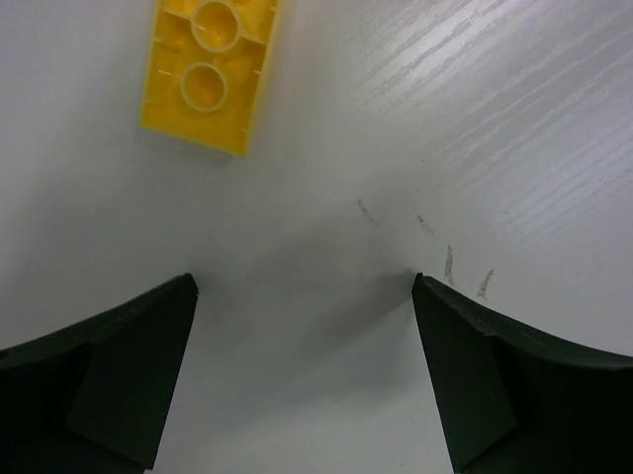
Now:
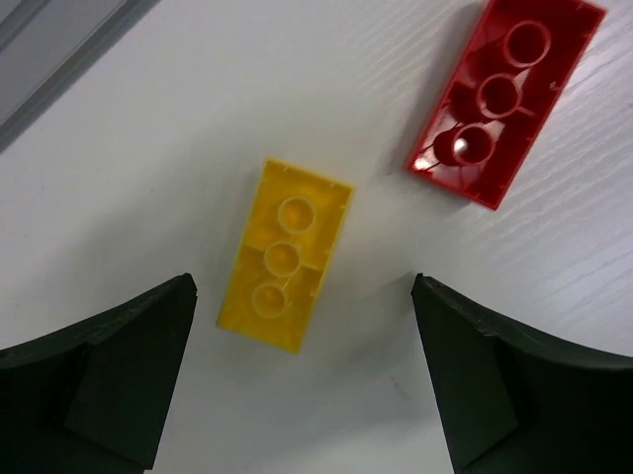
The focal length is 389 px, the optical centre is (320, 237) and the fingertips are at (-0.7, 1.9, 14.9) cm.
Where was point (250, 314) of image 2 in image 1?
[181, 108]
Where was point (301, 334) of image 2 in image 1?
[246, 129]
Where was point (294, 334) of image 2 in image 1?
[238, 131]
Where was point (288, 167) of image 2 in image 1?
out of view
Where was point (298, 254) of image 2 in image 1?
[235, 18]
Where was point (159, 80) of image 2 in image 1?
out of view
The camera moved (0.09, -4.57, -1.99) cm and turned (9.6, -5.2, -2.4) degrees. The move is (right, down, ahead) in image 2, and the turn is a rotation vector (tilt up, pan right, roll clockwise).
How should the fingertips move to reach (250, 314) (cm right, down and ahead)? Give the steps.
Match in image 1: (181, 108)
Lens distortion: small
With the camera's turn undone = (181, 108) rotated by (-9.6, 5.2, 2.4) degrees = (228, 175)
Disparity in y = 175 − 314 = -139 px
Pixels from centre = 175 − 237 = -62 px
Depth = (focal length × move down − pixels from centre × move ahead) / disparity = (389 × (-4.57) − (-62) × (-1.99)) / (-139) = (-1777.73 − 123.38) / (-139) = -1901.11 / (-139) = 13.7 cm
Right of the camera = (x − centre x) × depth / focal length = (250 − 320) × 13.7 / 389 = -2.5 cm
Down from the camera = (y − centre y) × depth / focal length = (314 − 237) × 13.7 / 389 = 2.7 cm
Offset = (right, down, depth) − fingertips = (-2.5, 2.7, 13.7) − (-0.7, 1.9, 14.9) = (-1.8, 0.8, -1.2) cm
Between the fingers? yes
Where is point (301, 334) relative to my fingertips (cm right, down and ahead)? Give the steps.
Match in image 1: (246, 129)
Lens distortion: small
With the camera's turn undone = (246, 129) rotated by (-9.6, 5.2, 2.4) degrees = (287, 195)
Disparity in y = 195 − 334 = -139 px
Pixels from centre = 195 − 237 = -42 px
Depth = (focal length × move down − pixels from centre × move ahead) / disparity = (389 × (-4.57) − (-42) × (-1.99)) / (-139) = (-1777.73 − 83.58) / (-139) = -1861.31 / (-139) = 13.4 cm
Right of the camera = (x − centre x) × depth / focal length = (301 − 320) × 13.4 / 389 = -0.7 cm
Down from the camera = (y − centre y) × depth / focal length = (334 − 237) × 13.4 / 389 = 3.3 cm
Offset = (right, down, depth) − fingertips = (-0.7, 3.3, 13.4) − (-0.7, 1.9, 14.9) = (0.0, 1.4, -1.5) cm
Between the fingers? yes
